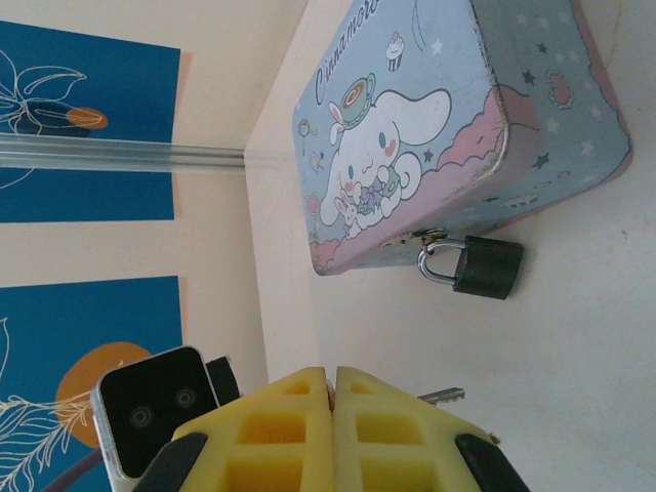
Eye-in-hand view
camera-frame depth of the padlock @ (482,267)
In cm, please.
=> The depth is 20.7 cm.
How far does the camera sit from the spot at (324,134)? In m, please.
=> The camera is 0.253 m from the spot at (324,134).
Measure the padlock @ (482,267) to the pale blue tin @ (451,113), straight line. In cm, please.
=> Looks like 9.0 cm.
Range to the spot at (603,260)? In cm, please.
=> Roughly 17.4 cm.
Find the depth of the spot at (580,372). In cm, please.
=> Roughly 18.5 cm.
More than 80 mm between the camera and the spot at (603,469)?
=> Yes.
